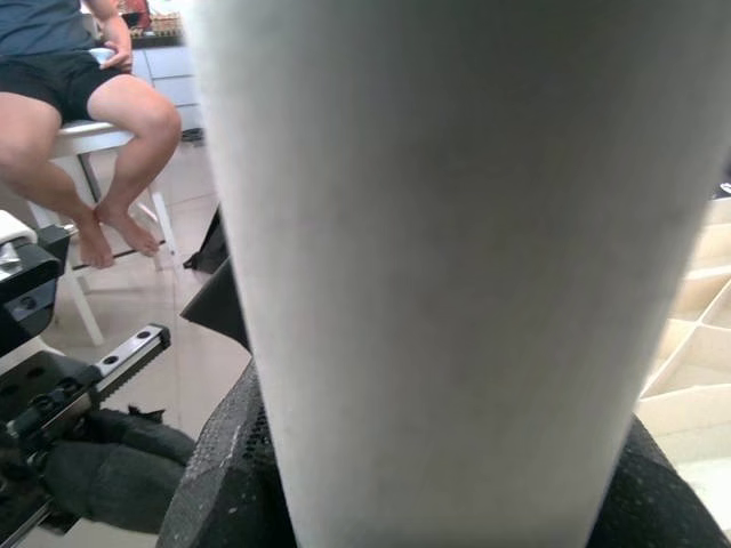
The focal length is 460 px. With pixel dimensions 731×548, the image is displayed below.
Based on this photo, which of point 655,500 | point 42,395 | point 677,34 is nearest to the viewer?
point 677,34

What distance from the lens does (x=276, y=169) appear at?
0.048 m

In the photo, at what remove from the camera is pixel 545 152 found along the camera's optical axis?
1.69 inches

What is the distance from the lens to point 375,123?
0.044m

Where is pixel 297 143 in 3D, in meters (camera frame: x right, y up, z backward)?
(-0.006, 0.013, -0.046)

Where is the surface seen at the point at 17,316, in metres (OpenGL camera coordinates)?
(-0.154, -0.021, -0.207)

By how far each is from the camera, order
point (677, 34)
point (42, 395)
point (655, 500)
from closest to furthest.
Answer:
point (677, 34) → point (655, 500) → point (42, 395)

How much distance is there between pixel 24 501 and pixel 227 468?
0.648 ft

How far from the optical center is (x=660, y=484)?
62mm

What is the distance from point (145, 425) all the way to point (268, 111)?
0.224 m

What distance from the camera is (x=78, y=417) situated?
0.703ft

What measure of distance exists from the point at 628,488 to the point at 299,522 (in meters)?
0.045

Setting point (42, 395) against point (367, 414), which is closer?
point (367, 414)

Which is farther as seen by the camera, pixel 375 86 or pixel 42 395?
pixel 42 395

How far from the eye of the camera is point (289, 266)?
0.053 metres

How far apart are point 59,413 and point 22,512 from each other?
4.1cm

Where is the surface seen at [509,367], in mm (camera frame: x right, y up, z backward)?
(17, -11, -52)

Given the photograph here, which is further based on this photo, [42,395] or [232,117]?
[42,395]

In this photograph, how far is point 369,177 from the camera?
4.6cm

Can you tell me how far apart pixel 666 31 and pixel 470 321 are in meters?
0.032

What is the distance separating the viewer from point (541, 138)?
4.3 cm

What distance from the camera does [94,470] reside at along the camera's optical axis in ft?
0.661
